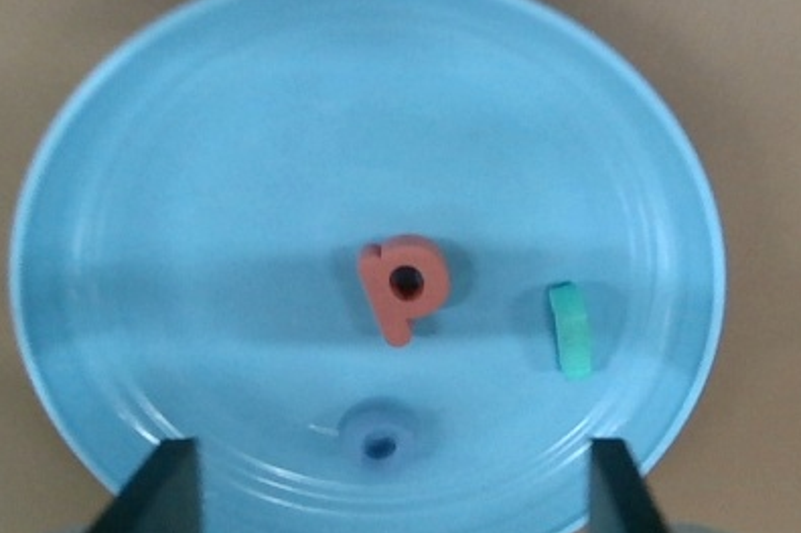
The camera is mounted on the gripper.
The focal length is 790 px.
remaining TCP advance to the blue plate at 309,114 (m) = 0.065
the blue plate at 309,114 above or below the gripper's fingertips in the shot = above
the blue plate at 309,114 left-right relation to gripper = left
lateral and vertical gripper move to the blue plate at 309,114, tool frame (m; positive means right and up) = -0.028, 0.072
